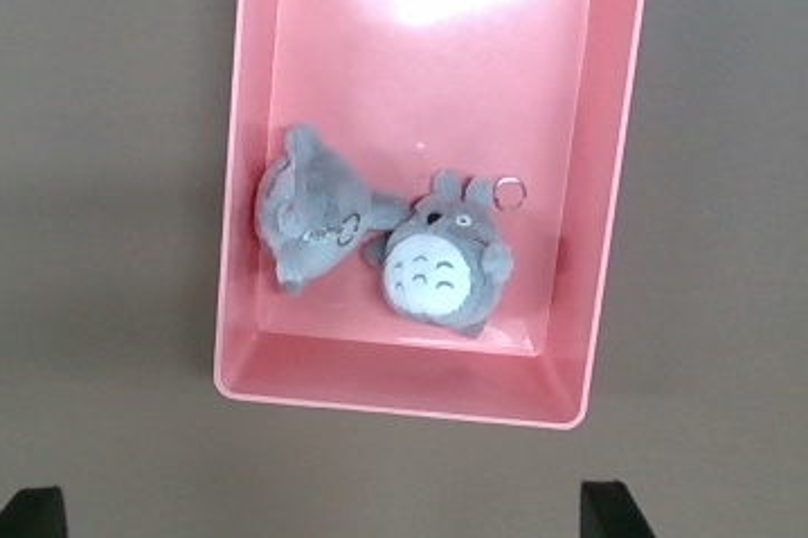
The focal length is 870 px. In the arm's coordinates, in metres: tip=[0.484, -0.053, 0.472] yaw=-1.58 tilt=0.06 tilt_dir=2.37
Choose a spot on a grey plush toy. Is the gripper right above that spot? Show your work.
Grey plush toy: at (318, 210)
Where the gripper would land: (386, 159)
Gap right in the picture ≈ -0.043 m
Gap up in the picture ≈ -0.022 m
Picture right, in the arm's axes = (cos(yaw), sin(yaw)) = (cos(-1.58), sin(-1.58)) = (-0.009, -1.000)
Picture up, in the arm's axes = (-sin(yaw), cos(yaw)) = (1.000, -0.009)
Move = gap right × picture right + gap up × picture up = -0.043 × (-0.009, -1.000) + (-0.022) × (1.000, -0.009) = (-0.022, 0.043) m
Target = tip + move = (0.484, -0.053) + (-0.022, 0.043) = (0.462, -0.010) m
Distance to move = √((-0.022)² + 0.043²) = 0.048 m
Lined up (within 0.02 m)? 0.048 ≥ 0.02, so no
